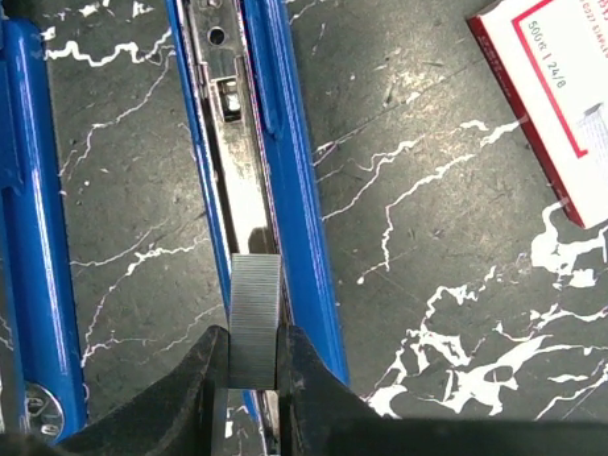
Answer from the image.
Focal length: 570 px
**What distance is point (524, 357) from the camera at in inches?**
7.5

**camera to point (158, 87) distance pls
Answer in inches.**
6.9

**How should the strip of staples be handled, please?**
Gently, so it doesn't snap apart.

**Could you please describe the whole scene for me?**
A dark gripper is holding a strip of silvery staples over an open blue stapler. The surface underneath is dark with white, marble-like veins. A red and white box is partly visible at the upper right.

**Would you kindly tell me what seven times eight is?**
Fifty-six.

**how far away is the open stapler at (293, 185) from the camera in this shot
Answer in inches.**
6.5

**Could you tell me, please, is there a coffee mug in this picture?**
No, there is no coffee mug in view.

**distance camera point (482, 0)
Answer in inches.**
6.4

